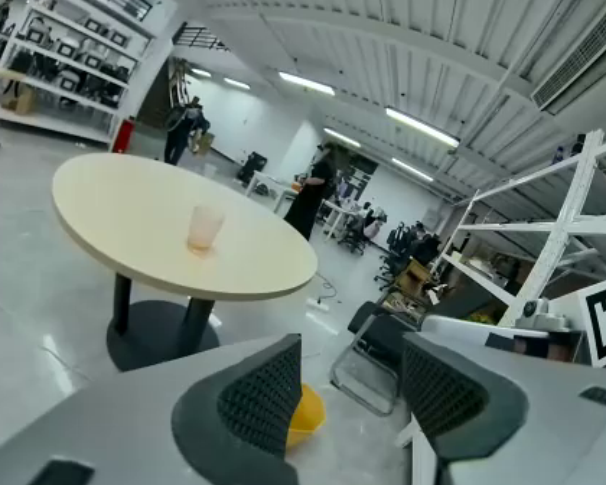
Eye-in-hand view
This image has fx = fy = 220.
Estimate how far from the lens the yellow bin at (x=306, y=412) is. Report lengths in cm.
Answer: 84.8 cm
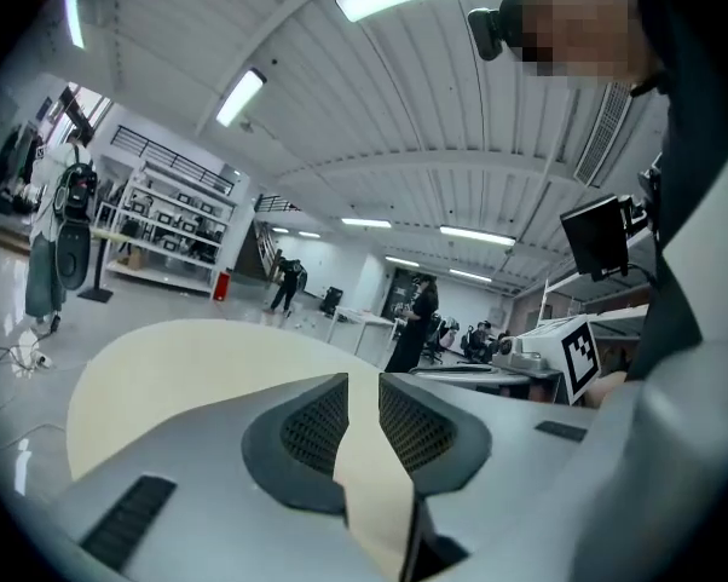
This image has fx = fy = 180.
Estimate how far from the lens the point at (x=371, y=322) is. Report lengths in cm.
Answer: 242.5 cm
